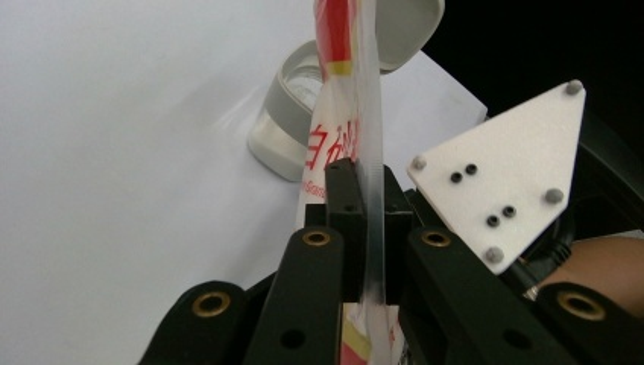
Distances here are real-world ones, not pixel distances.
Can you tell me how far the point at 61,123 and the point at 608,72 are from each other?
107.1cm

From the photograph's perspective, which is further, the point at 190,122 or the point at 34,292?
the point at 190,122

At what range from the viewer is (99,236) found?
0.787 feet

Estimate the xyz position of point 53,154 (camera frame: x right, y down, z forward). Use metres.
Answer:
(-0.203, -0.021, 0.248)

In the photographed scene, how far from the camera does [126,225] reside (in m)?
0.250

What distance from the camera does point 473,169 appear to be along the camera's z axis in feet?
0.433

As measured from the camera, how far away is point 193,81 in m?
0.320

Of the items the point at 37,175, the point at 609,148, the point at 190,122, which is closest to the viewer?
the point at 37,175

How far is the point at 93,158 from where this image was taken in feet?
0.846

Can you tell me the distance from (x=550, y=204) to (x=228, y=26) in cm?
35.7

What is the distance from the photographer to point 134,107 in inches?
11.30

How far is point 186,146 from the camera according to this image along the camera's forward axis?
0.293 meters

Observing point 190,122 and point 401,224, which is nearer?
point 401,224

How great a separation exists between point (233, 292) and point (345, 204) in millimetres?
37

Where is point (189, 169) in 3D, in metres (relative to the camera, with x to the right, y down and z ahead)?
(-0.115, -0.011, 0.286)

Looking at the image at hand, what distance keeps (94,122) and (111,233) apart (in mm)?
96

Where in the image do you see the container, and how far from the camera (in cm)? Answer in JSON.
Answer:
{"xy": [290, 123], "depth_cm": 24.6}

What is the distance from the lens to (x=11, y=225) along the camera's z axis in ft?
0.726
